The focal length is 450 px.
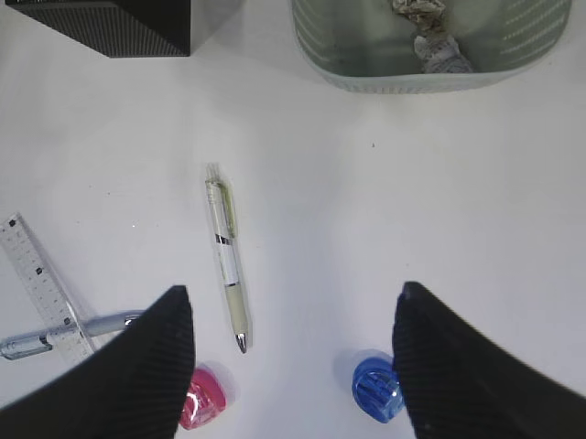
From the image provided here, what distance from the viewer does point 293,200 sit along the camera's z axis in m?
0.350

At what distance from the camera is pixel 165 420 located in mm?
97

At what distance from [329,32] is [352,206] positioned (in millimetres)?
133

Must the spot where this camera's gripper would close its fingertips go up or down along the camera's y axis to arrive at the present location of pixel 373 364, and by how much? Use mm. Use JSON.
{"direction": "down", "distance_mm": 94}

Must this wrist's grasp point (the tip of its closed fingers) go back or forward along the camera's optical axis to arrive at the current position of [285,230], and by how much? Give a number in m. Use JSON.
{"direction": "forward", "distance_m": 0.231}

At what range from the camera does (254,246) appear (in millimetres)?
357

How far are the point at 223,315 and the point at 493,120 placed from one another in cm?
25.2

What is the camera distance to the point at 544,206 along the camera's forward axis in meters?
0.319

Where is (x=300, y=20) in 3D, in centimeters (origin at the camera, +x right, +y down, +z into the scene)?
(0.4, -11.1, 27.5)

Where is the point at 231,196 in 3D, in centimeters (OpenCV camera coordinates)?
(-5.1, -0.5, 35.9)

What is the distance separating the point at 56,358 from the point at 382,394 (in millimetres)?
275

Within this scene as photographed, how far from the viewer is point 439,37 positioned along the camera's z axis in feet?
1.017

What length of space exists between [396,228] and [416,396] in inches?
9.49

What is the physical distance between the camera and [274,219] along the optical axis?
35.3 centimetres

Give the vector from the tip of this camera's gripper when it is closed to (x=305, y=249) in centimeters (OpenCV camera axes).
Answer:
(0.9, 1.2, 22.8)

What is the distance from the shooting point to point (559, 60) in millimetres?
315

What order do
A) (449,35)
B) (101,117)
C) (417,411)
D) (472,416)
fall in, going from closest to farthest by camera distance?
1. (472,416)
2. (417,411)
3. (449,35)
4. (101,117)

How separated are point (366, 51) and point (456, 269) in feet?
0.573

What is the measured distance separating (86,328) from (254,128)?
0.216 metres

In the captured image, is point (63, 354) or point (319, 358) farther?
point (63, 354)

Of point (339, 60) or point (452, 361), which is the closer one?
point (452, 361)

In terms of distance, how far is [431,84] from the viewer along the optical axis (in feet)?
0.836

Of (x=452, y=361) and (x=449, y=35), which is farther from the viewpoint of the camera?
(x=449, y=35)

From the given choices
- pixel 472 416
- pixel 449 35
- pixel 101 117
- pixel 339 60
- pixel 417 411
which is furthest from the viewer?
pixel 101 117

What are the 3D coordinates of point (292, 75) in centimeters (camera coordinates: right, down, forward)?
(-0.2, -9.8, 34.8)

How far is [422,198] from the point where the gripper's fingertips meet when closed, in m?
0.234

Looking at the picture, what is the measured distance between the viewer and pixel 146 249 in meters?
0.372
